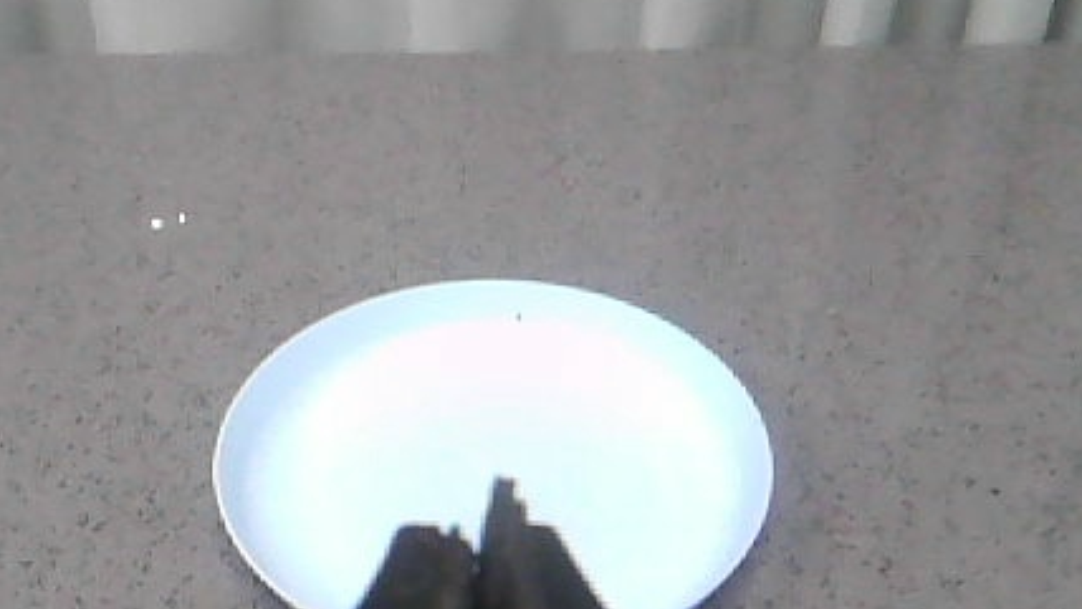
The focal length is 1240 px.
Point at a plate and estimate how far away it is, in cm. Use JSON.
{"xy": [382, 423], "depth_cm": 44.9}
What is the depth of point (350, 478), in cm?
42.8
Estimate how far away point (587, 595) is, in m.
0.104
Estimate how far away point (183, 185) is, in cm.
58.7
